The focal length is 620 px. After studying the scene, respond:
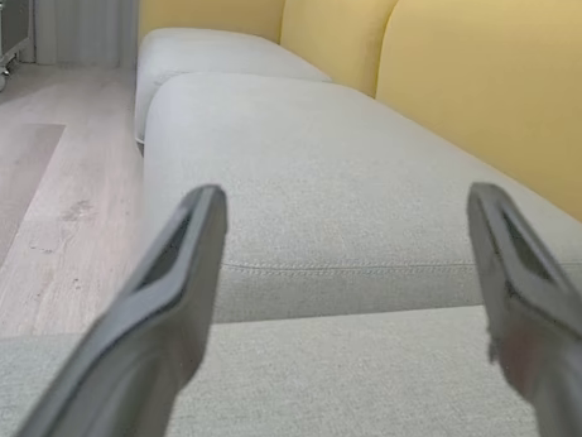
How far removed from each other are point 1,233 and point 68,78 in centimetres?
181.9

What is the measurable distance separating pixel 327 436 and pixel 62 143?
6.202ft

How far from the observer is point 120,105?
2.621 meters

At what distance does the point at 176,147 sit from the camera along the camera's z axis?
3.258 ft

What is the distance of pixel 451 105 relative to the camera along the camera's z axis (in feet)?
4.182

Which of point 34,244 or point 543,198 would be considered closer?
point 543,198

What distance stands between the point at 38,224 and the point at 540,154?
1.093 m

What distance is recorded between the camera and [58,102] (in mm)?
2547

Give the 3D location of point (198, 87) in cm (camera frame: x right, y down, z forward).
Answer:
(-20.1, -28.9, 135.9)

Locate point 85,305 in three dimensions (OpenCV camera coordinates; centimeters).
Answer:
(-36.5, 15.2, 115.4)

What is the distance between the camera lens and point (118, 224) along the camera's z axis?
1509 mm

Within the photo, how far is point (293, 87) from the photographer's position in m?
1.482

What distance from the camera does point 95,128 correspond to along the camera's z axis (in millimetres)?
2243

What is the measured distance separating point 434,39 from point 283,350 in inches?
44.15

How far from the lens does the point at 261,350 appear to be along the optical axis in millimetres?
410

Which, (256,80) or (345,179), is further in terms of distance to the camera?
(256,80)

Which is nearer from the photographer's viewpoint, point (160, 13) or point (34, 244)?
point (34, 244)

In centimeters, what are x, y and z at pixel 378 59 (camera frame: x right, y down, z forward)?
(24.9, -45.3, 171.6)

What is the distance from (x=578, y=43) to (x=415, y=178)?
13.91 inches

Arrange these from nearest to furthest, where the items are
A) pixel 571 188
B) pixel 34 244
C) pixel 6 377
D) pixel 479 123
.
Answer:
pixel 6 377 < pixel 571 188 < pixel 479 123 < pixel 34 244

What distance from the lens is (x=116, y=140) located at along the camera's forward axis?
2121mm

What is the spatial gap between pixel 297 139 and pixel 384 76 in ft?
2.543

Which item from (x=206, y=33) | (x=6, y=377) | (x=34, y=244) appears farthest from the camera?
(x=206, y=33)
